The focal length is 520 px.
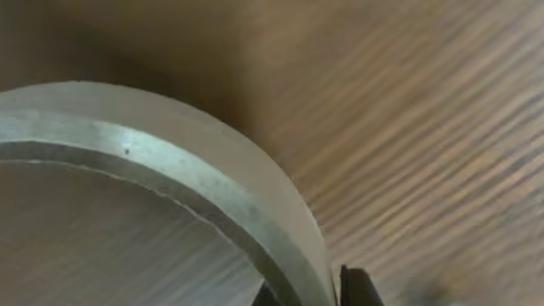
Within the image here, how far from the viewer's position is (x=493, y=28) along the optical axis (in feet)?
0.312

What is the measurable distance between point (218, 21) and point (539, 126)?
6.9 centimetres

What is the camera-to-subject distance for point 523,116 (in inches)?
3.94

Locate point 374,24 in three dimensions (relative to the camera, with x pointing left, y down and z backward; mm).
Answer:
(-20, -25, -100)

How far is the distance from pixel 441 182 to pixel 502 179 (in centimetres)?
1.3

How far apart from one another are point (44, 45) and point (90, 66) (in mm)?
12

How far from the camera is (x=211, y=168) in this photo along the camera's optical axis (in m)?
0.071

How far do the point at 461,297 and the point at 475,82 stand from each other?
0.165ft

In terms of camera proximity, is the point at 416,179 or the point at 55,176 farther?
the point at 55,176

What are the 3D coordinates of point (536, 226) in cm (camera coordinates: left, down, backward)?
(-5.6, 1.6, -10.8)

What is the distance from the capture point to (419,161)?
0.109 metres

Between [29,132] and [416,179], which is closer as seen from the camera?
[29,132]

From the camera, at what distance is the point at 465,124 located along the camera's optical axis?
10.4 centimetres

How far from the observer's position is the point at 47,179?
13.4 centimetres

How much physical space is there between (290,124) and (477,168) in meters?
0.040

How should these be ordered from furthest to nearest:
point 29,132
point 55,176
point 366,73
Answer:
1. point 55,176
2. point 366,73
3. point 29,132

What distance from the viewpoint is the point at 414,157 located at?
10.9cm

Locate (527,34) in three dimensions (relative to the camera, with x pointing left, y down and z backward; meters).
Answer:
(-0.049, -0.022, -0.094)

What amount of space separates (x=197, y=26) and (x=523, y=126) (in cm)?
7.0

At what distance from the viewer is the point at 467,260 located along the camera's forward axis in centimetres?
11.5

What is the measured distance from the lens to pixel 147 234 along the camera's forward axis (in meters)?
0.133

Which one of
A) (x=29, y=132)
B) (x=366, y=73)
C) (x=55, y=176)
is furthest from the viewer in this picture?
(x=55, y=176)

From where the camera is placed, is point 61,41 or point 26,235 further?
point 26,235
